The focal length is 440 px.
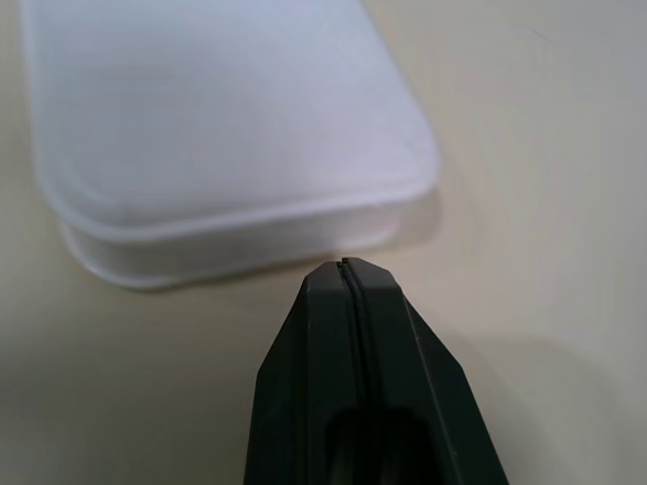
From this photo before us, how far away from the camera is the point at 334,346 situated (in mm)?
63

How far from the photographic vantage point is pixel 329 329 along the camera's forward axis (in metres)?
0.07

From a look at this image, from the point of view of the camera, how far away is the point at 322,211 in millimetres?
88

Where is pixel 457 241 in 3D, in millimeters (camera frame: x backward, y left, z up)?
(-116, -35, 0)

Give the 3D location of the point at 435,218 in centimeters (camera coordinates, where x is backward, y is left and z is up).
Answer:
(-11.7, -3.0, 0.6)

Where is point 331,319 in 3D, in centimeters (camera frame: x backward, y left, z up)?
(-6.7, -0.1, -1.2)

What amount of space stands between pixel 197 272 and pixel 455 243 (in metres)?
0.07

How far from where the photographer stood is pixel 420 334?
6.9cm

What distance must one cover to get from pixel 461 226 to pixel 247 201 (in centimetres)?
6.3

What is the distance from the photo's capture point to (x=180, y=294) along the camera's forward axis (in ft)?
0.31

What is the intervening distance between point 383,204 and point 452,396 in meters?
0.04

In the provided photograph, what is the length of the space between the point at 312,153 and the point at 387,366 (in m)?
0.05

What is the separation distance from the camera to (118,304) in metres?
0.09

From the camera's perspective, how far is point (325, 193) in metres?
0.09

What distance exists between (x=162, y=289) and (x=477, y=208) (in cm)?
8.6

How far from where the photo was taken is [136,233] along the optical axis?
0.08 metres

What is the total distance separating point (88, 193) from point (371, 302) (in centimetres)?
5.5

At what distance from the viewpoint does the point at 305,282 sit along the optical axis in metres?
0.08
